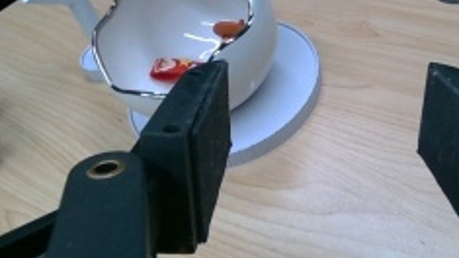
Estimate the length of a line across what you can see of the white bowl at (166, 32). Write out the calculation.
Actual size: about 13.9 cm
Edges: (92, 38), (277, 25)
Size in pixels = sqrt((277 - 92)^2 + (38 - 25)^2) = 185 px
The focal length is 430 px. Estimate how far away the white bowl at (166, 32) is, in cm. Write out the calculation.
Distance = focal length * actual size / size in pixels = 430 * 13.9 / 185 = 32.3 cm
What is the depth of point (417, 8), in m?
0.404
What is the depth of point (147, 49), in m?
0.359
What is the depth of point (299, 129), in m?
0.328
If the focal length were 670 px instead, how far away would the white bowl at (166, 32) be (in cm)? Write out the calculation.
Distance = focal length * actual size / size in pixels = 670 * 13.9 / 185 = 50.3 cm
